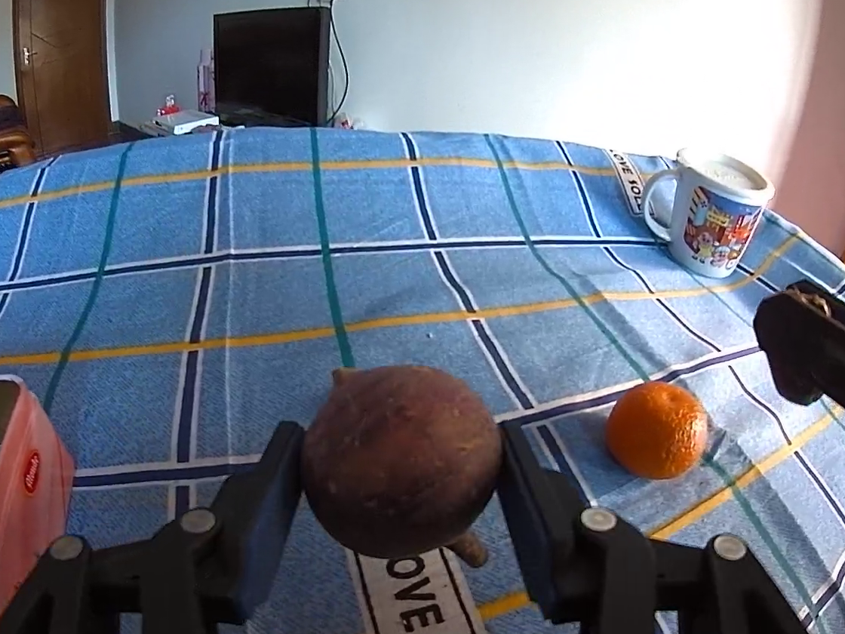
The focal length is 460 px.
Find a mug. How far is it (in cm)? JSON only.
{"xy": [714, 222], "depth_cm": 31.8}
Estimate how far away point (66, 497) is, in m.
0.14
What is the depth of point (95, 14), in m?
2.71
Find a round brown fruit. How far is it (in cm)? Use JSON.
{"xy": [402, 461], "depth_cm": 8.9}
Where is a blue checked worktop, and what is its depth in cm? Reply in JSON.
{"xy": [261, 282], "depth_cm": 27.2}
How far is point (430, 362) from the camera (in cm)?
23.2
